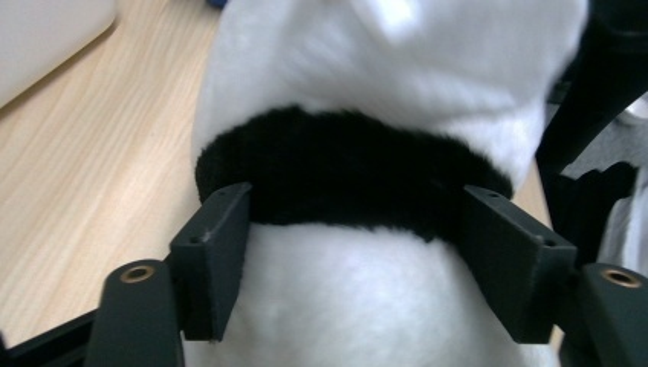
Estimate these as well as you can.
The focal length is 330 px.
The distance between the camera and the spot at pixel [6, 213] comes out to 7.6 in.
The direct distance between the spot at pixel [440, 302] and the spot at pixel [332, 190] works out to 1.9 in.
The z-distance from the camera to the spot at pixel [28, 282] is 6.9 in.
